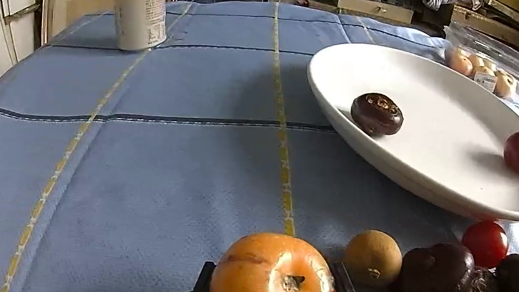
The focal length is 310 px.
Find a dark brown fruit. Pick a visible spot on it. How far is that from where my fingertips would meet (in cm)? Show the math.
Where the fingertips would meet: pixel (274, 272), depth: about 13.1 cm
Dark brown fruit: pixel (374, 111), depth: about 21.6 cm
Ahead = object depth - fingertip depth = 21.6 - 13.1 = 8.5 cm
Right of the fingertips: about 7.4 cm
Down from the fingertips: about -9.4 cm
Total distance = sqrt(ahead^2 + right^2 + down^2) = sqrt(8.5^2 + 7.4^2 + (-9.4)^2) = 14.7 cm
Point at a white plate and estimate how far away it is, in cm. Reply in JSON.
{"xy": [444, 154], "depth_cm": 23.0}
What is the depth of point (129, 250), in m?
0.147
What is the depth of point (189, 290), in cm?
13.8
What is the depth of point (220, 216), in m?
0.170
